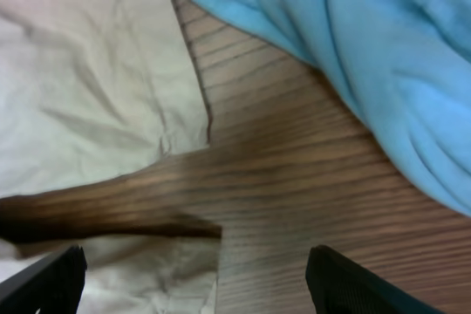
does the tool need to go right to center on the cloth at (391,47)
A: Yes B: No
A
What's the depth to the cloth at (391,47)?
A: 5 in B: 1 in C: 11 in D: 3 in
A
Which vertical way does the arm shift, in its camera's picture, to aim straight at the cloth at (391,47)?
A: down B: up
B
